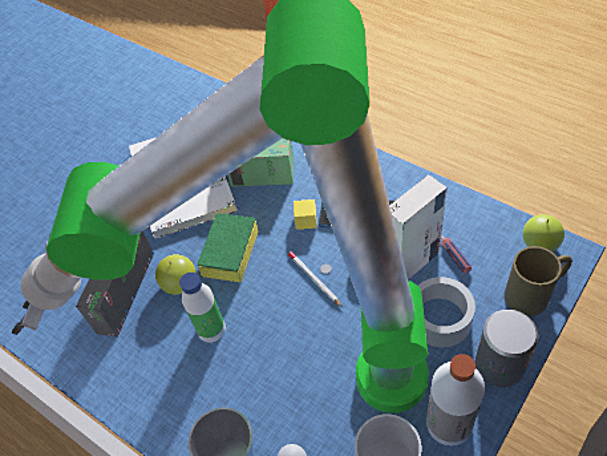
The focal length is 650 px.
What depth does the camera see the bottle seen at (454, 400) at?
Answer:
31.7 inches.
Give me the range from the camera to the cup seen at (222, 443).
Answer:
37.4 inches.
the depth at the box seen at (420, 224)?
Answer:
38.8 inches.
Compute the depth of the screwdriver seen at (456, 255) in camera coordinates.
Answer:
42.8 inches.
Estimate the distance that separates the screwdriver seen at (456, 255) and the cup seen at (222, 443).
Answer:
18.8 inches.
